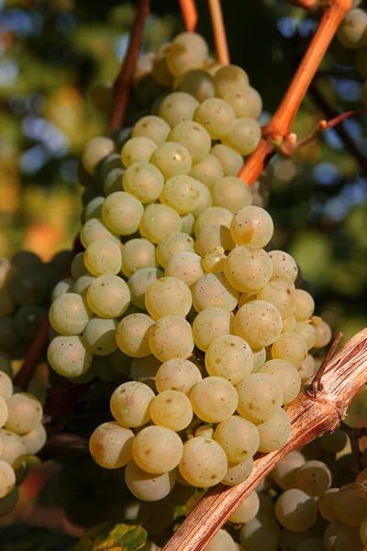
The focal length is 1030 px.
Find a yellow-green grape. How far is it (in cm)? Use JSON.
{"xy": [148, 483], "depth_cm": 29.4}
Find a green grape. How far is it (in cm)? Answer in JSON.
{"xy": [203, 462], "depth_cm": 28.8}
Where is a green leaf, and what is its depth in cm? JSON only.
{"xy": [112, 538], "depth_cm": 34.3}
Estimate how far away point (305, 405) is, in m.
0.313
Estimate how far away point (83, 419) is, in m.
0.384
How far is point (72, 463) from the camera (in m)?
0.400
